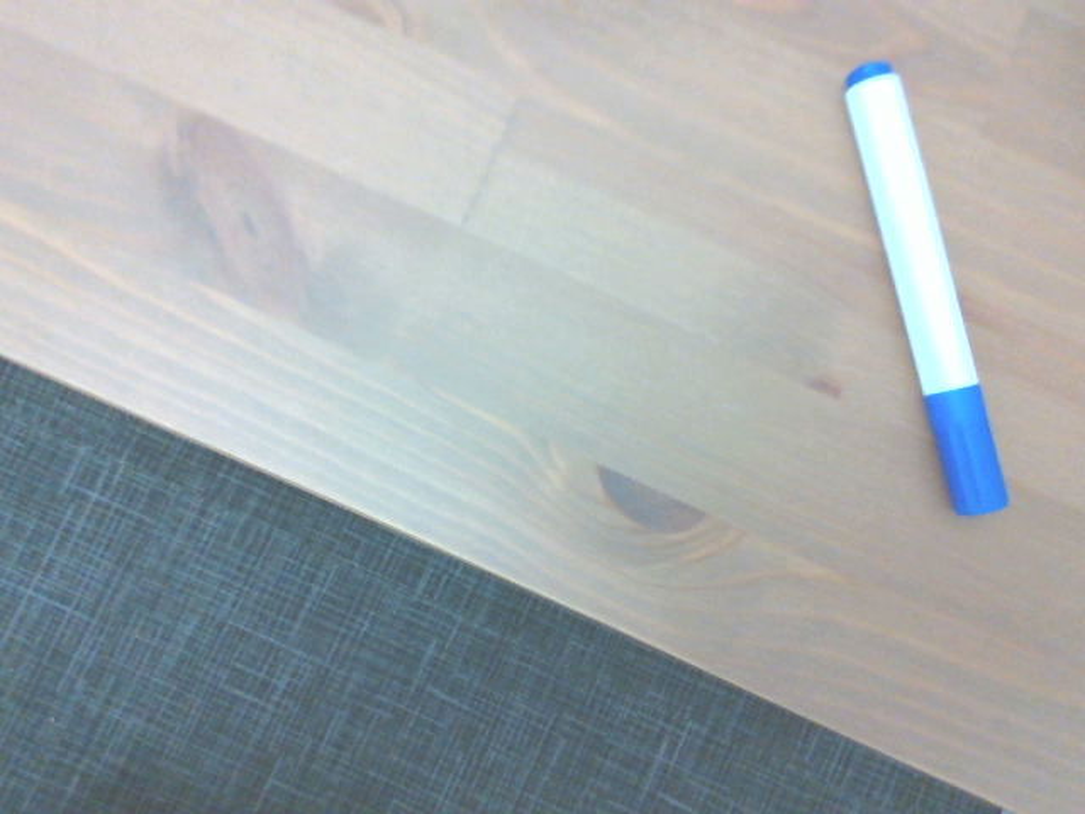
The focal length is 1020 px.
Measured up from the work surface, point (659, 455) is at 0 cm.
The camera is 29 cm above the work surface.
